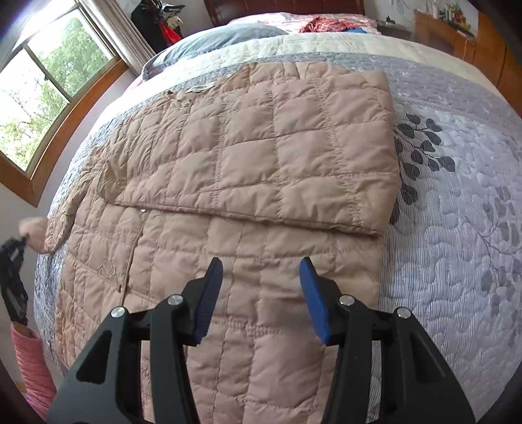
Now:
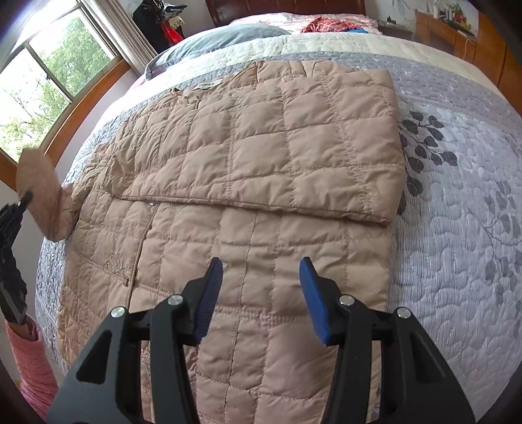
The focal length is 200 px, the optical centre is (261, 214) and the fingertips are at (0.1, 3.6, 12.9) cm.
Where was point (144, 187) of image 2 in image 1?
[135, 194]
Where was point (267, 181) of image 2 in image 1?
[254, 191]
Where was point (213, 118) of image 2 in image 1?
[203, 124]
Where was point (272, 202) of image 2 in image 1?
[258, 212]
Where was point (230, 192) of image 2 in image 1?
[217, 202]
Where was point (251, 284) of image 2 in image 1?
[237, 296]
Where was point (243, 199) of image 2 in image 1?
[229, 208]
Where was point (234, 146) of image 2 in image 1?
[223, 153]
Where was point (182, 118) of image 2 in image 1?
[174, 123]
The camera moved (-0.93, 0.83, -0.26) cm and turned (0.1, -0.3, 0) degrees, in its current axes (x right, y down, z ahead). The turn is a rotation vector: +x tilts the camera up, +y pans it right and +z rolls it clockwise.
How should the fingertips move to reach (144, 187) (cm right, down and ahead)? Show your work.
In image 1: (135, 194)
Lens distortion: too large to triangulate
Depth ≈ 21.7 cm
Right of the camera ≈ -14.5 cm
Down from the camera ≈ -3.3 cm
From the fingertips = (right, down, depth) - fingertips = (-14.5, -3.3, 21.7) - (0.1, 3.6, 12.9) = (-14.6, -6.9, 8.8) cm
Between the fingers? no
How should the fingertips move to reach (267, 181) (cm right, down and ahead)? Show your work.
In image 1: (254, 191)
Lens distortion: small
Corrected for the turn = (254, 191) rotated by (-0.1, 0.3, 0) degrees = (255, 191)
Disparity in x = 255 - 267 = -12 px
Pixels from centre = 255 - 261 = -6 px
Depth = (focal length × move right - pixels from centre × move ahead) / disparity = (200 × (-0.93) - (-6) × (-0.26)) / (-12) = (-186 - 1.56) / (-12) = -187.56 / (-12) = 15.6 cm
Right of the camera = (x - centre x) × depth / focal length = (267 - 261) × 15.6 / 200 = 0.5 cm
Down from the camera = (y - centre y) × depth / focal length = (181 - 214) × 15.6 / 200 = -2.6 cm
From the fingertips = (right, down, depth) - fingertips = (0.5, -2.6, 15.6) - (0.1, 3.6, 12.9) = (0.4, -6.2, 2.7) cm
Between the fingers? no
